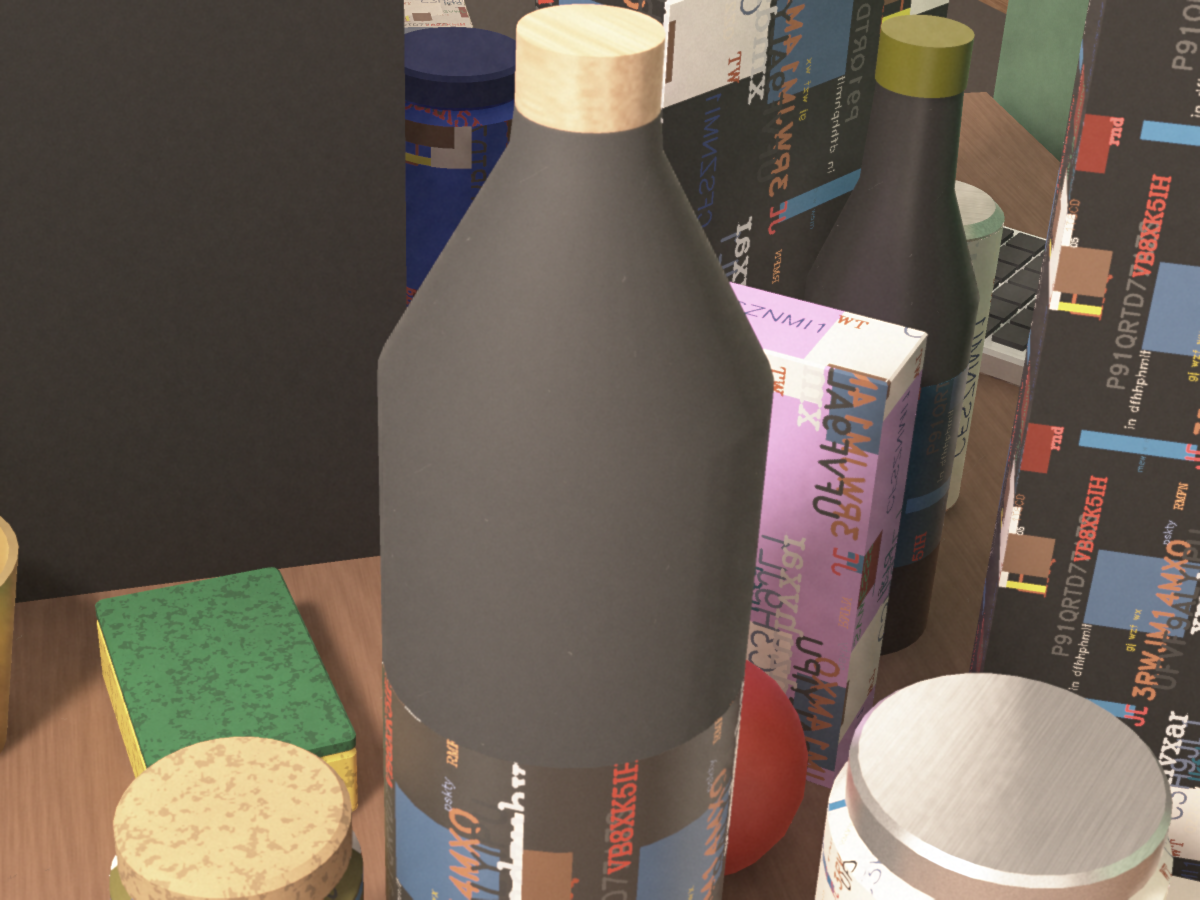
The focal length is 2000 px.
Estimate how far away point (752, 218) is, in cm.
74.8
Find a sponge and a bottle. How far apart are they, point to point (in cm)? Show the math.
Sponge: at (220, 671), depth: about 66.4 cm
Bottle: at (569, 507), depth: about 41.0 cm
Offset across the image: about 13.5 cm
Depth offset = 66.4 - 41.0 = 25.4 cm
Distance = sqrt(offset across the image^2 + depth offset^2) = sqrt(13.5^2 + 25.4^2) = 28.8 cm
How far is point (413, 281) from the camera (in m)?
0.857
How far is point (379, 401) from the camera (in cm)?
43.7
